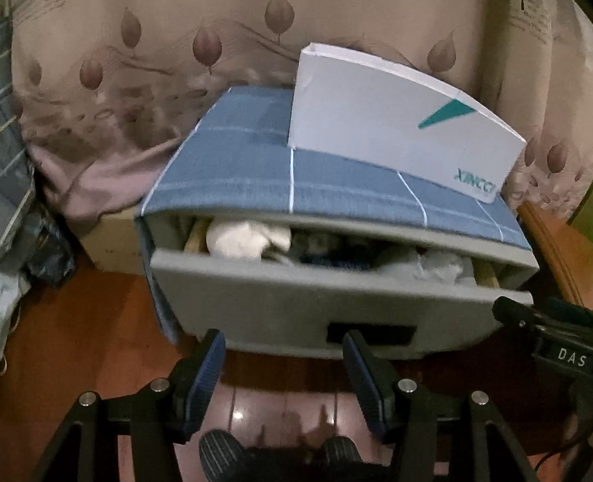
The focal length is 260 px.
what depth is point (218, 409) at
A rough figure will do. Reply in plain English.
Answer:
In camera coordinates, point (218, 409) has a depth of 0.48 metres.
Work out how far point (329, 417) is from the camera's viewpoint. A rough figure will do. Reply in plain English.
Answer:
The camera sees point (329, 417) at a depth of 0.51 metres.
How far do you reckon point (134, 255) is from point (113, 271)? A rough figure will do. Reply in plain English.
Answer:
The distance of point (134, 255) from point (113, 271) is about 0.16 metres.
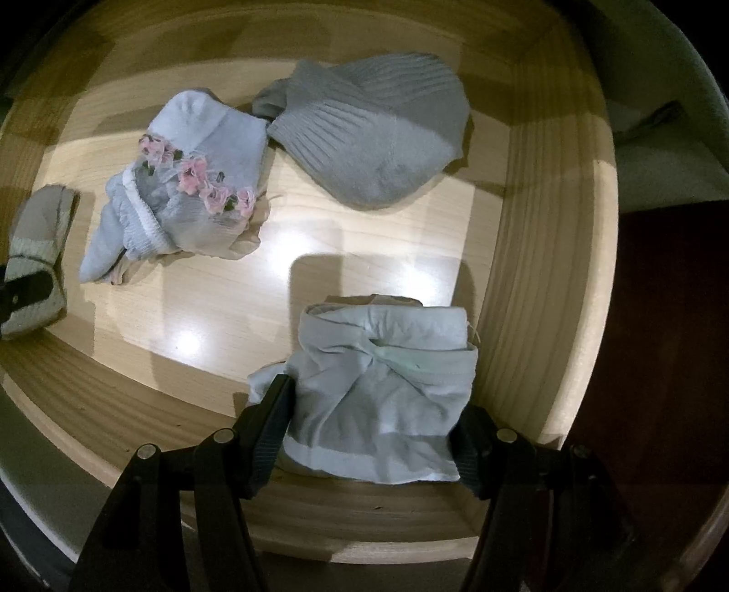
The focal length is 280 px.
what depth is point (397, 410) at
A rough figure will do. Reply in plain English.
Answer:
In camera coordinates, point (397, 410) has a depth of 0.09 metres.
Work out how far point (469, 474) is from the camera's viewpoint. A rough figure will do. Reply in plain English.
Answer:
The camera sees point (469, 474) at a depth of 0.07 metres.
How far do you reckon point (396, 465) is from point (419, 421)? A rough figure will do. Reply in plain English.
Answer:
The distance of point (396, 465) from point (419, 421) is about 0.02 metres.
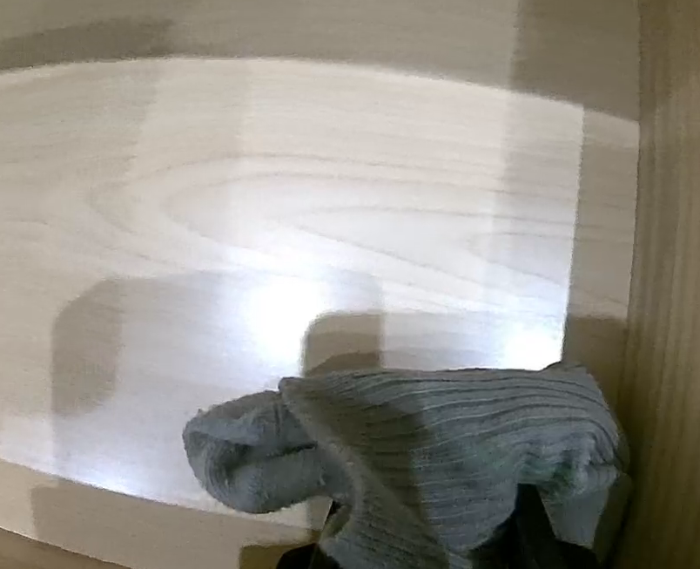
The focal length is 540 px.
what depth is point (124, 57) at
A rough figure will do. Reply in plain English.
Answer:
In camera coordinates, point (124, 57) has a depth of 0.15 metres.
Work out how far point (442, 409) is from the camera's viewpoint. A rough figure will do. Reply in plain English.
Answer:
The camera sees point (442, 409) at a depth of 0.10 metres.
How far do you reckon point (442, 409) is from point (434, 120)? A rough figure will do. Reply in plain English.
Answer:
The distance of point (442, 409) from point (434, 120) is about 0.08 metres.
